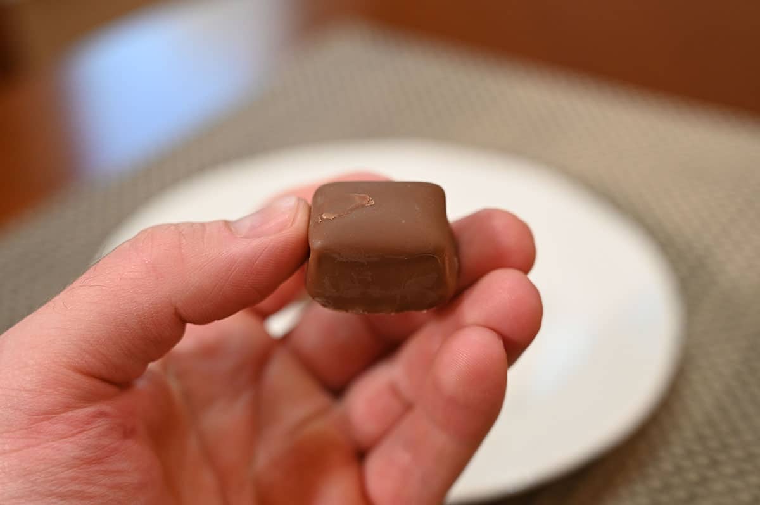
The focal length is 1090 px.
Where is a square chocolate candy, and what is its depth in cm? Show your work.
Location: (380, 247)
Edge pixels: (309, 242), (455, 254)
Size in the image = √((455 − 309)² + (254 − 242)²) = 146 px
True size ≈ 2.8 cm
Distance = focal length × true size / size in the image = 1090 × 2.8 / 146 = 20.9 cm
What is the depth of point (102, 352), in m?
0.203
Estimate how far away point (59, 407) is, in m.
0.201
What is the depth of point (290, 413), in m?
0.246
